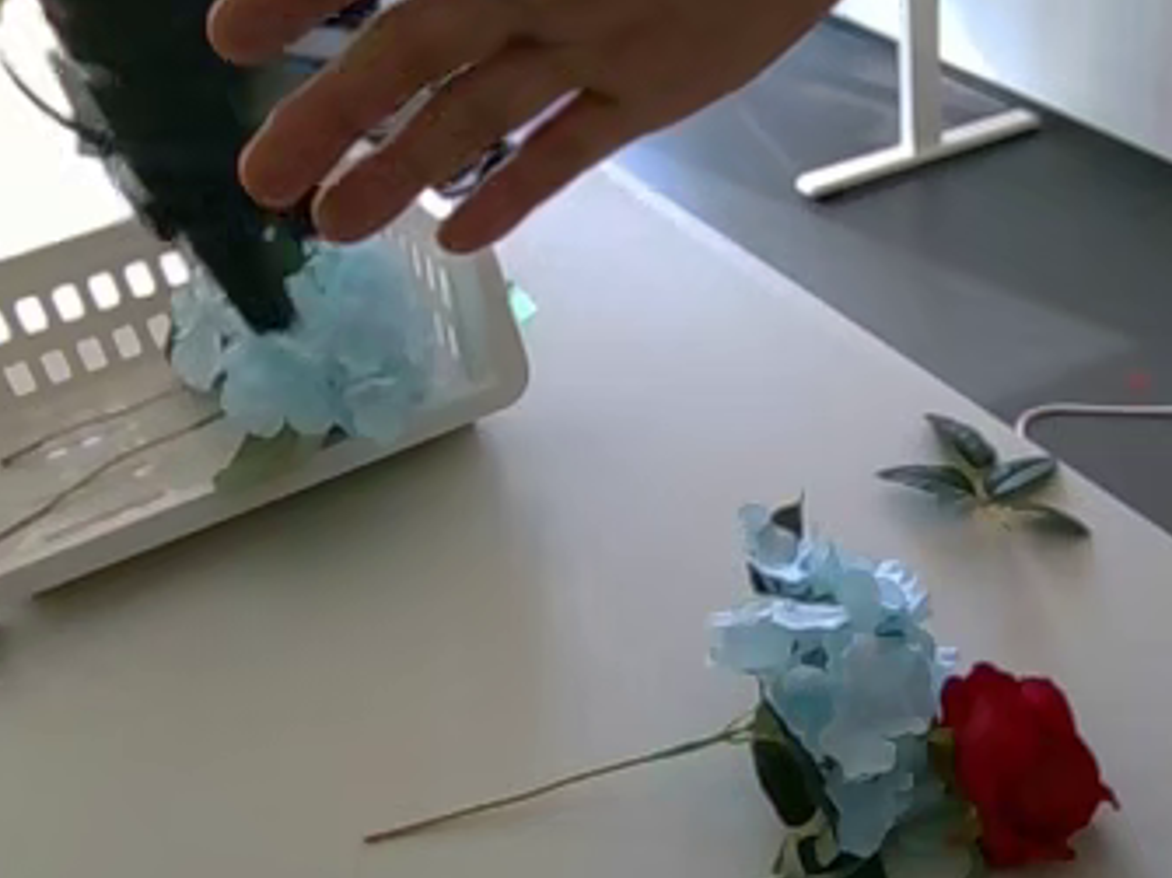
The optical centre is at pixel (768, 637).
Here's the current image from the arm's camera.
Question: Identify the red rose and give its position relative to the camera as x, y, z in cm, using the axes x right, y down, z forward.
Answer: (10.7, 5.8, 56.8)

